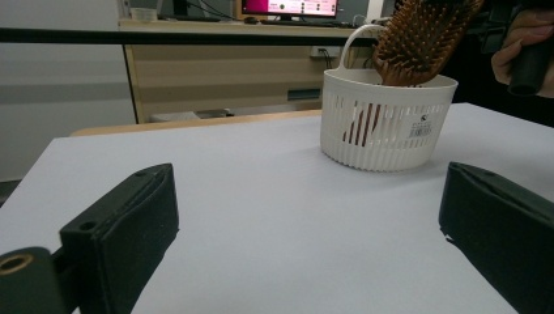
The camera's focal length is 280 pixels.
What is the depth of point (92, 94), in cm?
123.0
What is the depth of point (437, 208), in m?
0.27
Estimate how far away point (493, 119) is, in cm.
54.5
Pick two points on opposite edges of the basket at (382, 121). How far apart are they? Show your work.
True size ≈ 16.1 cm
Edge pixels: (325, 70), (434, 147)
Size in the image = √((434 − 325)² + (147 − 70)²) = 133 px
